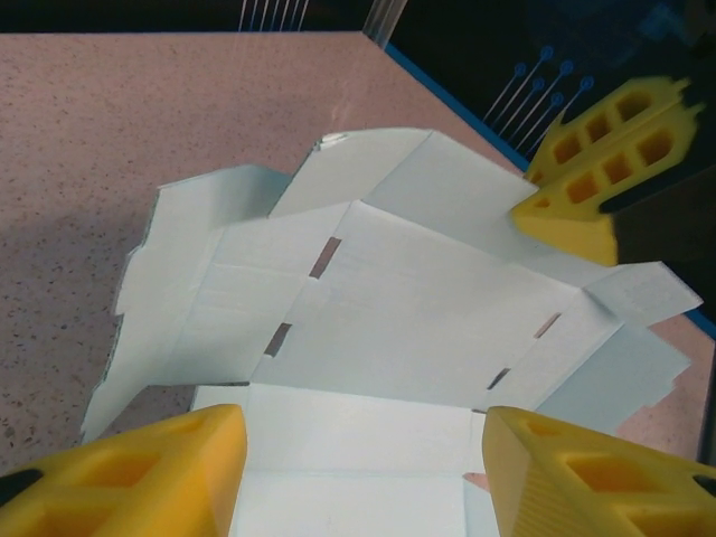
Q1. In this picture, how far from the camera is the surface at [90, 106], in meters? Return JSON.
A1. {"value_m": 0.380}

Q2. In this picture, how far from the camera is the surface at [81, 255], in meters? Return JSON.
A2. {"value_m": 0.291}

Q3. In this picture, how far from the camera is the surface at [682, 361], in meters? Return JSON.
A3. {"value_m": 0.237}

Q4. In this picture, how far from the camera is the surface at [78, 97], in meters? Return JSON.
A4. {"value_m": 0.381}

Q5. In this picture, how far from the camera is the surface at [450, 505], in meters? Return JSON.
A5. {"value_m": 0.261}

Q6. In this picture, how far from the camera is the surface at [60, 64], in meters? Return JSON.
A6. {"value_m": 0.397}

